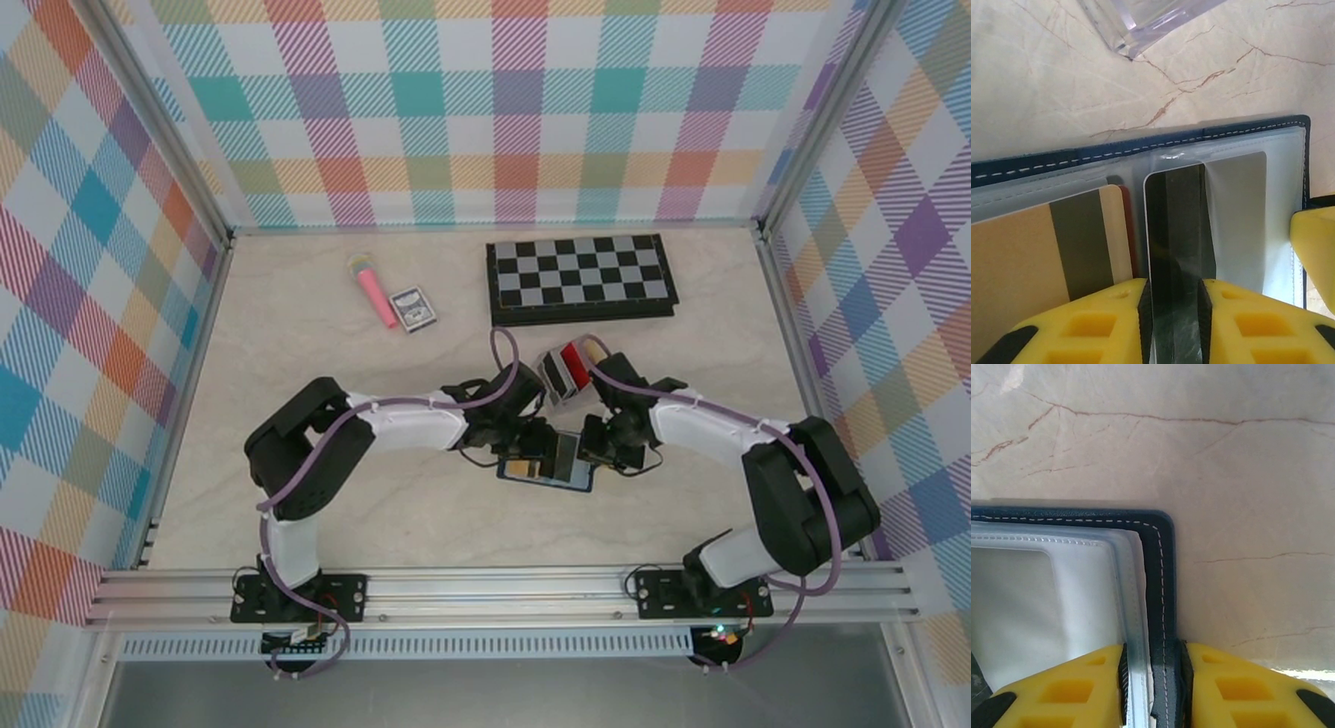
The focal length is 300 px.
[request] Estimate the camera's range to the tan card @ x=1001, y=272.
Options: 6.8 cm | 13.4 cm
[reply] 6.8 cm
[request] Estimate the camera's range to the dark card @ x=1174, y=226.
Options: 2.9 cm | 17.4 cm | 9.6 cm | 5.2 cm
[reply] 9.6 cm
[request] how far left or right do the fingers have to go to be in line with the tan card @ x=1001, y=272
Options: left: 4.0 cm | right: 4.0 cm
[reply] left: 4.0 cm
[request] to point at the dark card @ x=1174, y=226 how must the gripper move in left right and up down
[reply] left: 0.0 cm; up: 1.7 cm
